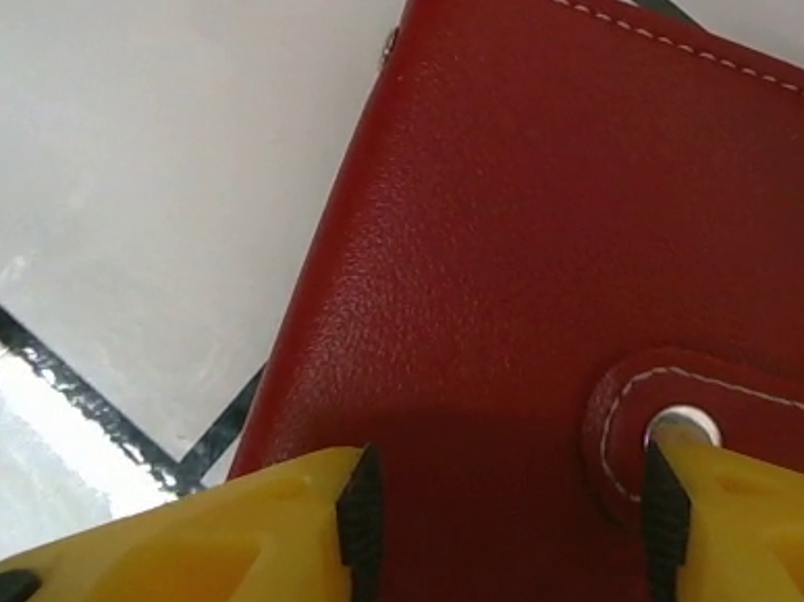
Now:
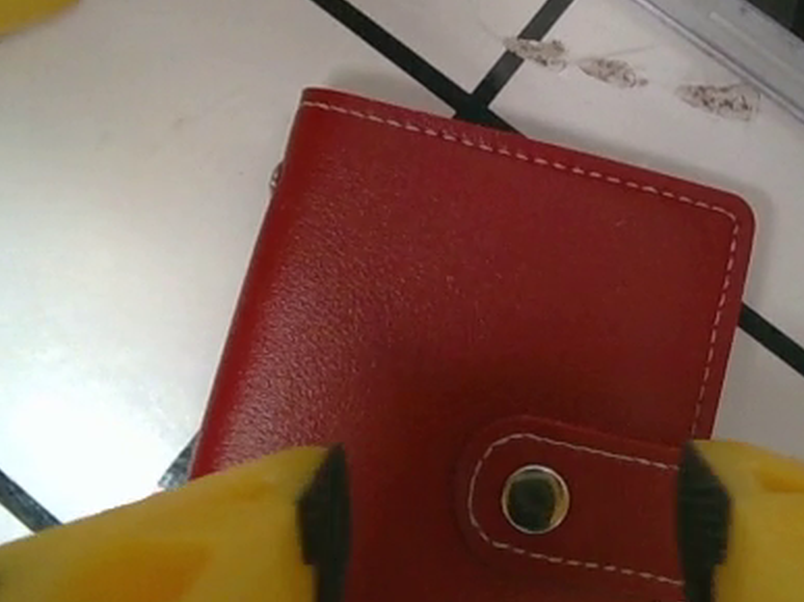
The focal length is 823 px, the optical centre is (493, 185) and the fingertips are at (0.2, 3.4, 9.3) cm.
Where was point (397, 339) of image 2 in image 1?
[524, 245]
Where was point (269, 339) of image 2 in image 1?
[371, 231]
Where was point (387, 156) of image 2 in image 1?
[523, 30]
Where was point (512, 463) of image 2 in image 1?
[656, 401]
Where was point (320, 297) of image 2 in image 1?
[436, 188]
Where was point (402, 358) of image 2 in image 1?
[528, 267]
